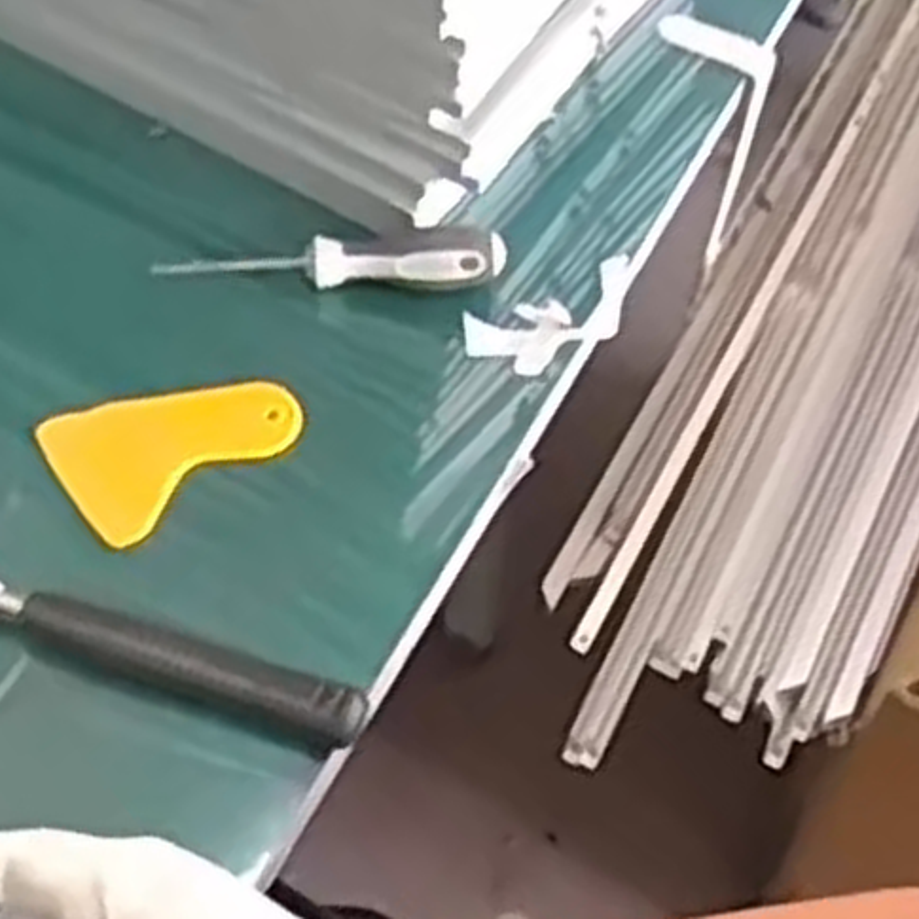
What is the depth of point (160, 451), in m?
0.63
